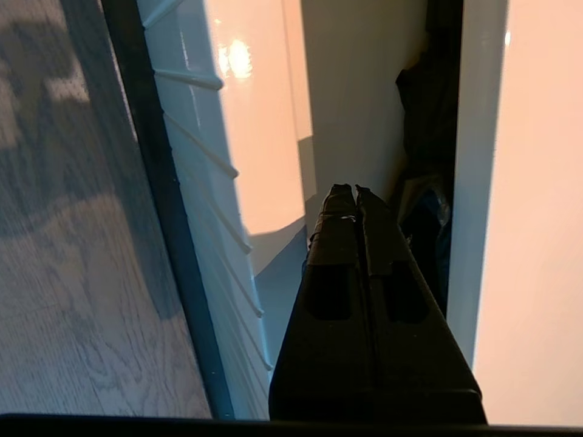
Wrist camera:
How much is the distance from the point at x=64, y=104 to the point at x=20, y=141? I need it in cm. Tell me briefly.
Answer:
roughly 6.1 cm
What distance separates the point at x=575, y=145 from the camera? I need it in cm. Tell me briefly.
Answer:
Depth: 14.9 cm.
How far does the point at x=576, y=253 lie from the point of view of this shot? I need it in cm. Answer in a sentence.
Answer:
It's roughly 17.7 cm from the lens.
How far back from the lens is the point at x=23, y=277? I need it in cm. Tell me briefly.
Answer:
Somewhere near 48.6 cm.
Between the point at x=519, y=242 and the point at x=64, y=104, how much farther out is the latter? I need it in cm. Tell me briefly.
Answer:
29.4 cm, approximately.
How much distance separates the camera from the point at x=20, y=141? I need it in cm. Tell me briefly.
Answer:
Approximately 44.1 cm.
Say whether the point at x=482, y=322 is located less than 20 cm from the camera that shot this. Yes or no?
Answer:
Yes.
